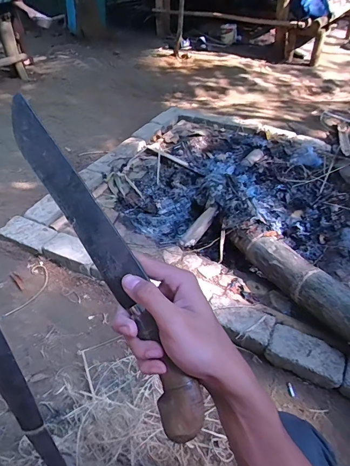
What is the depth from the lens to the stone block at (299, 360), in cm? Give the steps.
Opposite edges: (269, 340), (343, 373)
Physical size across the view ≈ 23.4 cm
Size in the image = sqrt((343 - 269)^2 + (373 - 340)^2) = 81 px
Focal length ≈ 340 px
Distance = focal length * physical size / size in the image = 340 * 23.4 / 81 = 98.2 cm
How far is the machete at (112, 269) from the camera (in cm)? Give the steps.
Opposite edges: (22, 96), (197, 435)
Physical size across the view ≈ 35.4 cm
Size in the image = sqrt((197 - 22)^2 + (435 - 96)^2) = 382 px
Distance = focal length * physical size / size in the image = 340 * 35.4 / 382 = 31.5 cm
